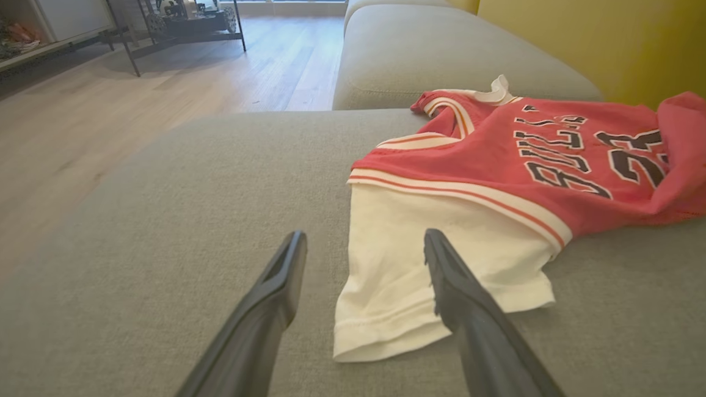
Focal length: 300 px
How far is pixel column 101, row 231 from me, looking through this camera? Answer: around 23.8 centimeters
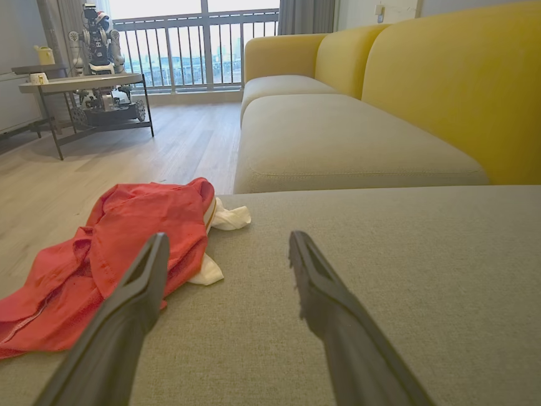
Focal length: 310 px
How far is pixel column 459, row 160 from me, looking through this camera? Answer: around 72.3 centimeters
